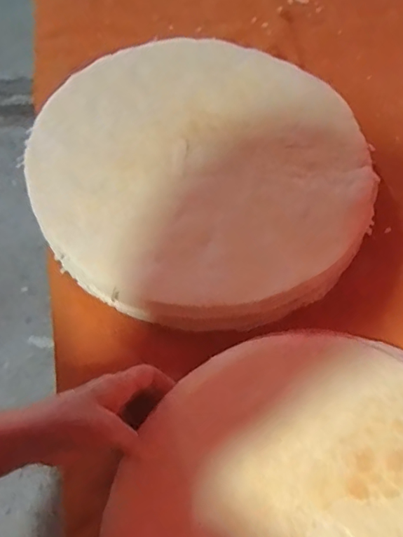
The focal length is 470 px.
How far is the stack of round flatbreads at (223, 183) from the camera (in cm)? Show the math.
Edge pixels: (26, 179), (379, 181)
Real size ≈ 40.9 cm
Apparent size = sqrt((379 - 26)^2 + (181 - 179)^2) = 353 px
Distance from the camera = focal length * real size / apparent size = 470 * 40.9 / 353 = 54.5 cm
